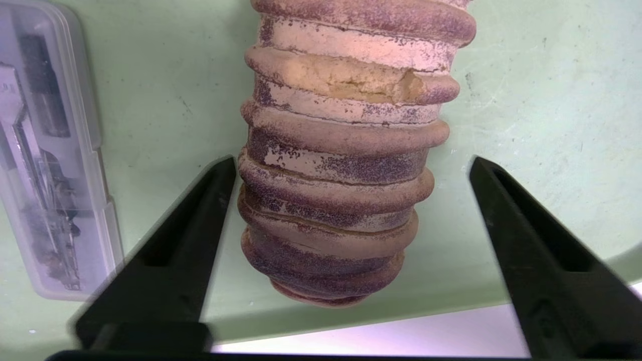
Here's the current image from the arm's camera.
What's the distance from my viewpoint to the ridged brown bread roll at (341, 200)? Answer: 9.8 centimetres
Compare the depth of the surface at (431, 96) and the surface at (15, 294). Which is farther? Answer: the surface at (15, 294)
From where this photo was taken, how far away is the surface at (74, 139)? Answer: 11.8 centimetres
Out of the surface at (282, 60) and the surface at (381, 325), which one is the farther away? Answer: the surface at (381, 325)
